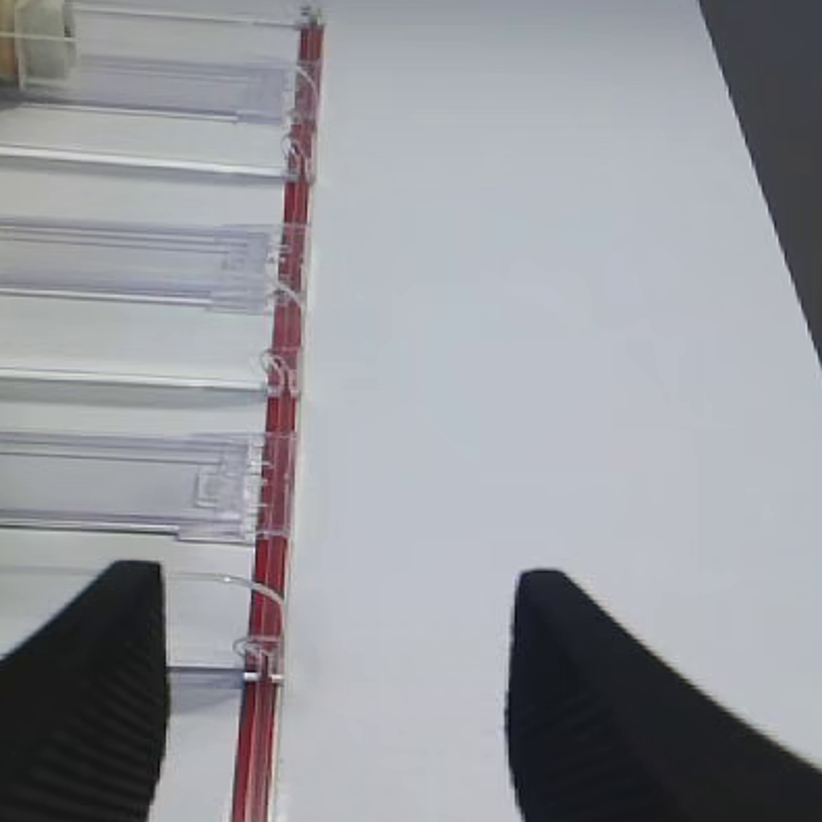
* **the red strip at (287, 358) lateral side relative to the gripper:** Left
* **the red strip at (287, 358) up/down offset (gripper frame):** Down: 5 centimeters
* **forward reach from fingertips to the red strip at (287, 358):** 25 centimeters
